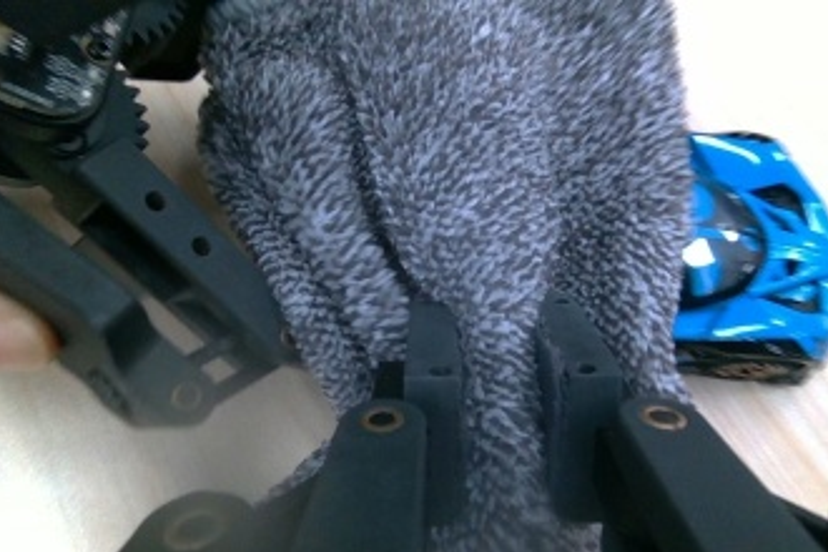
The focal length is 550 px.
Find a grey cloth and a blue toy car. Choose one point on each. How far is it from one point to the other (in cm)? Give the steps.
Grey cloth: at (447, 151), depth ≈ 9.0 cm
Blue toy car: at (769, 282), depth ≈ 13.9 cm
Difference in the image plane ≈ 8.5 cm
Depth difference = 13.9 − 9.0 = 4.9 cm
Straight-line distance = √(difference in the image plane² + depth difference²) = √(8.5² + 4.9²) = 9.8 cm
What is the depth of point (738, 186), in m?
0.147
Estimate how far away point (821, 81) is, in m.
0.189
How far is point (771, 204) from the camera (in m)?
0.147
